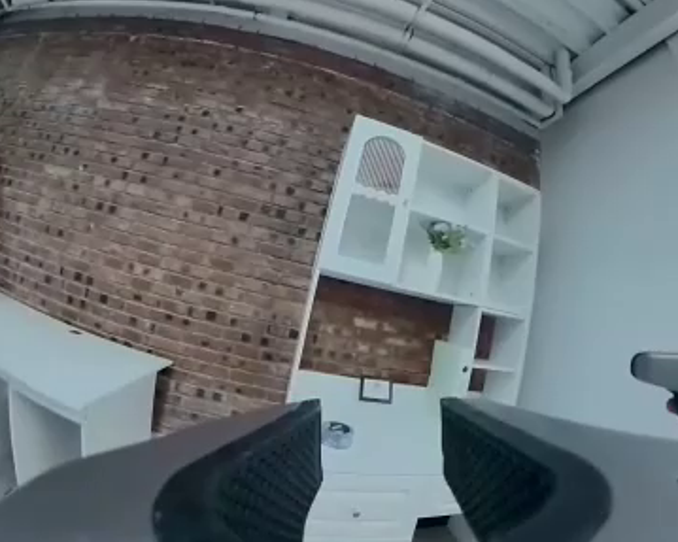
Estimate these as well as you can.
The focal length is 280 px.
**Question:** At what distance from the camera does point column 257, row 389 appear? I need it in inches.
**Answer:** 50.7 inches, roughly.

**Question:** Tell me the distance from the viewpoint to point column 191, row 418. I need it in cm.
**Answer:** 123.0 centimetres from the camera.

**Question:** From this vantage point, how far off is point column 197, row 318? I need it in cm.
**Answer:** Looks like 127.5 centimetres.

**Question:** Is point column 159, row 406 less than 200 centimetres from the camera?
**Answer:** yes

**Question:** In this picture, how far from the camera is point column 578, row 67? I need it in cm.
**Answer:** Point column 578, row 67 sits about 117.4 centimetres away.

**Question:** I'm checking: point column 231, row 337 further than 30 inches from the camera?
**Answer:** yes

